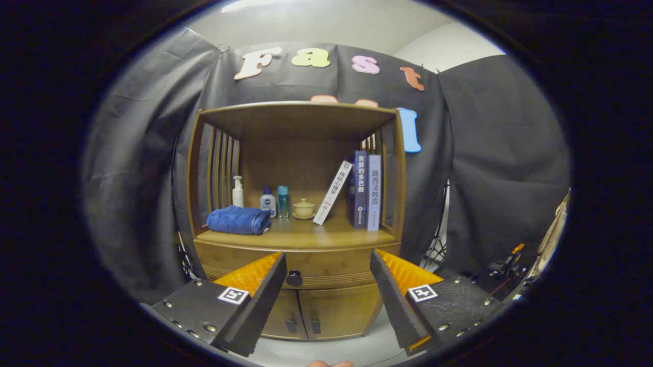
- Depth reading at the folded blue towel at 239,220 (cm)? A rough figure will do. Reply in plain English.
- The camera is separated from the folded blue towel at 239,220 by 39cm.
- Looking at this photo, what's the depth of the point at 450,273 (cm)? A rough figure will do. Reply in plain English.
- Looking through the camera, the point at 450,273 is about 84cm away.
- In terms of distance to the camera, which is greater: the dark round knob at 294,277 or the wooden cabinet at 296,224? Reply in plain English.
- Of the two, the dark round knob at 294,277 and the wooden cabinet at 296,224, the farther is the wooden cabinet.
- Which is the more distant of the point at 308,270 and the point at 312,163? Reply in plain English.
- Checking the point at 308,270 against the point at 312,163, the farther from the camera turns out to be the point at 312,163.
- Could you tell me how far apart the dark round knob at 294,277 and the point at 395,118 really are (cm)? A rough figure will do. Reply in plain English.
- Between the dark round knob at 294,277 and the point at 395,118, the distance is 52cm.
